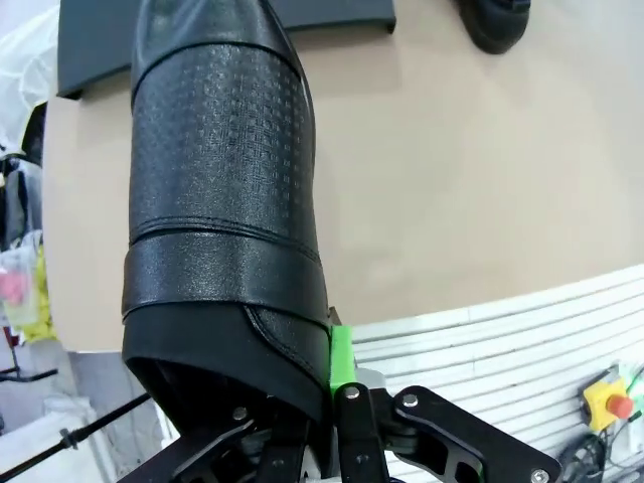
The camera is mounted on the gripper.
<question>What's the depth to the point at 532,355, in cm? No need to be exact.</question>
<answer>approximately 51 cm</answer>
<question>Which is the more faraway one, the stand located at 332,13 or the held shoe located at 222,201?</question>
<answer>the stand</answer>
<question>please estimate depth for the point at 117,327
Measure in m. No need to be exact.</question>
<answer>approximately 0.41 m</answer>
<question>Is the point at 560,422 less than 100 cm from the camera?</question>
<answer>yes</answer>
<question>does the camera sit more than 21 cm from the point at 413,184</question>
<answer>yes</answer>
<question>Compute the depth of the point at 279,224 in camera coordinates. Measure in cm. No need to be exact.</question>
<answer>approximately 11 cm</answer>
